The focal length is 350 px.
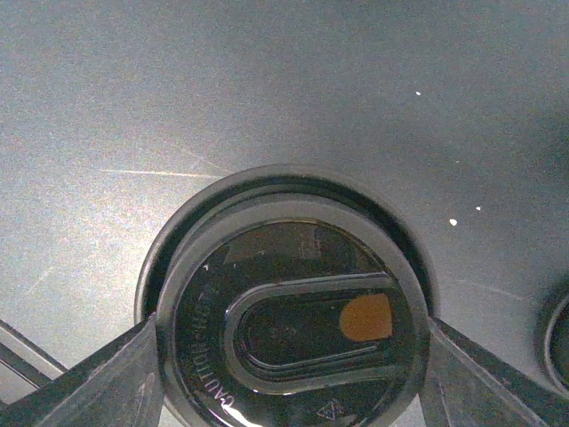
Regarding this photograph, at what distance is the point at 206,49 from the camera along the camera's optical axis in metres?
0.197

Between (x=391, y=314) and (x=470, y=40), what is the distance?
0.188 metres

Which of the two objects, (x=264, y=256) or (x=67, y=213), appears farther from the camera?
(x=67, y=213)

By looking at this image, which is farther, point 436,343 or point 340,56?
point 340,56

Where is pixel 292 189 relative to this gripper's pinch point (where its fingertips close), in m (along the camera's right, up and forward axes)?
(0.000, 0.040, 0.003)

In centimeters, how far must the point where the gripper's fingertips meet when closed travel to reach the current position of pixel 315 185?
4.3

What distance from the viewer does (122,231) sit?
206mm

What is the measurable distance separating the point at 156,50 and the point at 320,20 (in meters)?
0.095

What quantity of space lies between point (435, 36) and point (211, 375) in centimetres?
21.1

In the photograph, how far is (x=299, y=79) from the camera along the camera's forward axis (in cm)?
20.0

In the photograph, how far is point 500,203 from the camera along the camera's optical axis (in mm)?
210

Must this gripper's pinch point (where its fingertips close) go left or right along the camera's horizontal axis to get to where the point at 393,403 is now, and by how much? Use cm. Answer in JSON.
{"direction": "right", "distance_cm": 2.6}

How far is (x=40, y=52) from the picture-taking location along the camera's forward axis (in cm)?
19.4

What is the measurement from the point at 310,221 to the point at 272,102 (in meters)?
0.133

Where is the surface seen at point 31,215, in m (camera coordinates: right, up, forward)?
(-0.148, -0.001, 0.204)

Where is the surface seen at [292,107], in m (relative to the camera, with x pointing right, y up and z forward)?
(0.006, 0.062, 0.201)

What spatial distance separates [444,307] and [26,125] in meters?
0.273

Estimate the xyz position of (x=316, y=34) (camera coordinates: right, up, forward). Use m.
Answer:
(0.021, 0.103, 0.197)

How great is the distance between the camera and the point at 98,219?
205 millimetres

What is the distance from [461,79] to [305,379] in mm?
193

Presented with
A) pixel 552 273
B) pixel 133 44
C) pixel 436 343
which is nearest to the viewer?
pixel 436 343

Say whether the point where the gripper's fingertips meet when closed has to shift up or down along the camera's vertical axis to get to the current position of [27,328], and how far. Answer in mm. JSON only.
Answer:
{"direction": "down", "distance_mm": 37}

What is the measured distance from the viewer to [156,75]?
0.197 meters

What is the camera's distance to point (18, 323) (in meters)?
0.210

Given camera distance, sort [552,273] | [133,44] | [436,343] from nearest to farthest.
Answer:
[436,343] → [133,44] → [552,273]

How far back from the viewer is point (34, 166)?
0.659ft

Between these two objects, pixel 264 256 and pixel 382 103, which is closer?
pixel 264 256
